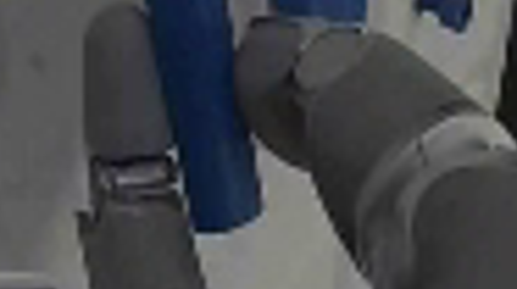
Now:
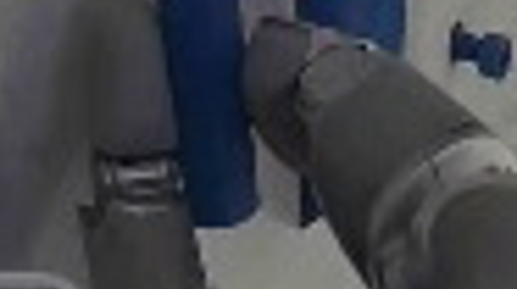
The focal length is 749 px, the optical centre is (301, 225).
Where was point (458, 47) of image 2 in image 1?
[422, 0]
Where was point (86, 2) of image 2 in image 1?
out of view
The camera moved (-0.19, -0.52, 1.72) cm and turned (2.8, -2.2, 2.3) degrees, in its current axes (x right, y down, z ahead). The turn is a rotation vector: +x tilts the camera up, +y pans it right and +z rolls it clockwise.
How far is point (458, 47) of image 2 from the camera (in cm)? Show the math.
In image 1: (422, 0)
Lens distortion: too large to triangulate
Depth ≈ 25.6 cm
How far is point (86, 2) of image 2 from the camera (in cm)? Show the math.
In image 1: out of view, so can't triangulate
Depth ≈ 13.5 cm
